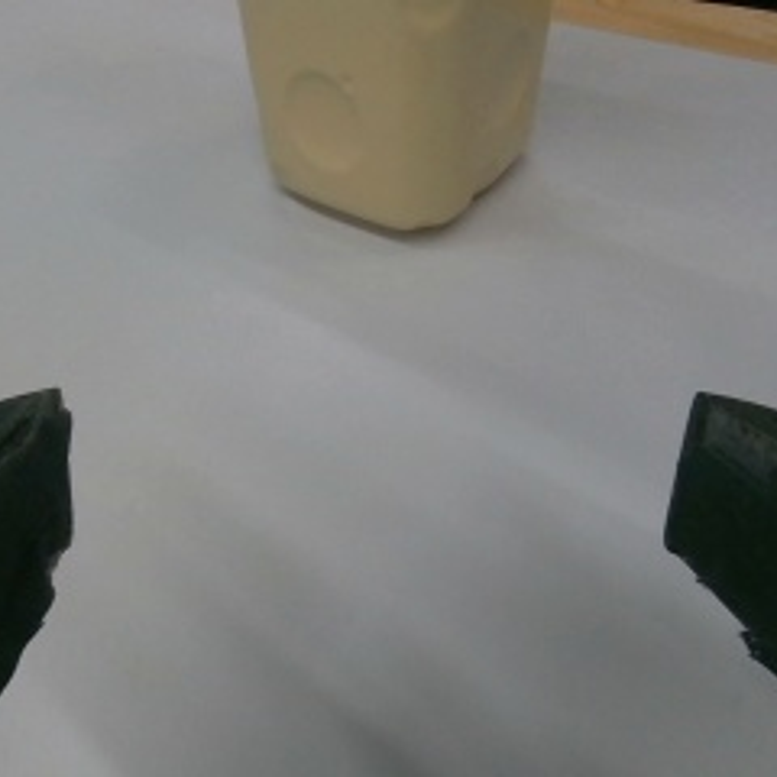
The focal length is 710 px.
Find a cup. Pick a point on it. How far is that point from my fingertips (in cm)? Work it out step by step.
Where the fingertips would meet: pixel (351, 441), depth ≈ 11.2 cm
Cup: pixel (396, 98), depth ≈ 20.4 cm
Forward = object depth − fingertip depth = 20.4 − 11.2 = 9.2 cm
Right of the fingertips ≈ 2.1 cm
Down from the fingertips ≈ -9.3 cm
Distance = √(forward² + right² + down²) = √(9.2² + 2.1² + (-9.3)²) = 13.2 cm
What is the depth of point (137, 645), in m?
0.165
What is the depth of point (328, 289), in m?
0.236
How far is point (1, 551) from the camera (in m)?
0.074
